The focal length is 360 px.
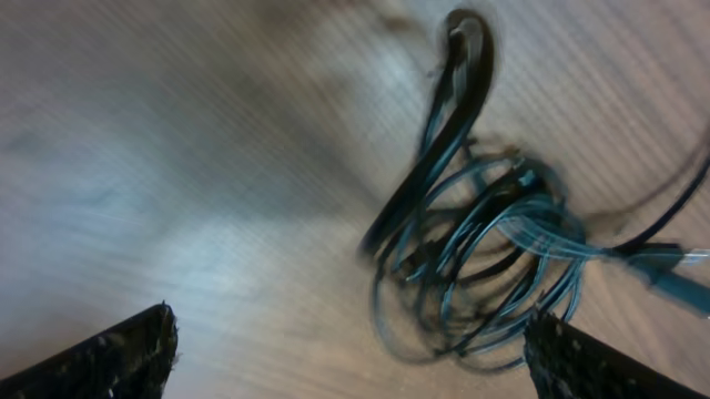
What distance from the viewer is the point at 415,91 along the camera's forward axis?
0.569 ft

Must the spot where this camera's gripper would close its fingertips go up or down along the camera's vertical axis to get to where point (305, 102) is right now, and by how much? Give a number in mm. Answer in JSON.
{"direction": "up", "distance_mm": 79}

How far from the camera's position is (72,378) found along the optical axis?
0.06m

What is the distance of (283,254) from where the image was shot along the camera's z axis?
0.20m

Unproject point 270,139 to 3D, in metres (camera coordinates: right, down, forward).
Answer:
(-0.041, -0.029, 0.173)

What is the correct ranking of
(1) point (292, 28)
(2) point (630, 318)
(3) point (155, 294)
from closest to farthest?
(1) point (292, 28) → (3) point (155, 294) → (2) point (630, 318)

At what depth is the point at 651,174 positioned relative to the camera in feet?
0.70

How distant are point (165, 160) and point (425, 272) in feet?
0.51

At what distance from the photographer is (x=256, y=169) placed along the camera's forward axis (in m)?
0.18

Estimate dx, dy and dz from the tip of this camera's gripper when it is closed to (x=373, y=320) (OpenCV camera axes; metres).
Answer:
(0.012, 0.043, 0.135)

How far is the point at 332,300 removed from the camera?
0.22 meters

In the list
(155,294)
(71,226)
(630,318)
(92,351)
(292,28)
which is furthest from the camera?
(630,318)

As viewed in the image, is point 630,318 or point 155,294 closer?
point 155,294

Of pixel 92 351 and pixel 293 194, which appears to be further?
pixel 293 194

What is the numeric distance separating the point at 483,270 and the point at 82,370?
0.680ft

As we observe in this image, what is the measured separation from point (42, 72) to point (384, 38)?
145 mm

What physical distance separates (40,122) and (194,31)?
3.12 inches

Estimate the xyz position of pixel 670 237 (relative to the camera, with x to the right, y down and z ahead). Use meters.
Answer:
(0.209, 0.025, 0.237)

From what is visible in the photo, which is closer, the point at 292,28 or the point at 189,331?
the point at 292,28

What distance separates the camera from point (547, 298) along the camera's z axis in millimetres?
244

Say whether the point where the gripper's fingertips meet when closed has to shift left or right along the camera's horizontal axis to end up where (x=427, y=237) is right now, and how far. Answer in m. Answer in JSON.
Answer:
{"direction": "right", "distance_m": 0.042}

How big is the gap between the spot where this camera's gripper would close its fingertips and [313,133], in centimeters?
10.5

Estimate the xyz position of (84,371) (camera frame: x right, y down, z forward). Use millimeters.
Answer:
(-49, 31, 64)

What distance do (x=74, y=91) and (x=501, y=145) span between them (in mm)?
203

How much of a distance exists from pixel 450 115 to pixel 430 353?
164 mm

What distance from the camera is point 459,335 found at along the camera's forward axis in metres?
0.25

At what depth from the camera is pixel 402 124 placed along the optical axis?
7.06 inches
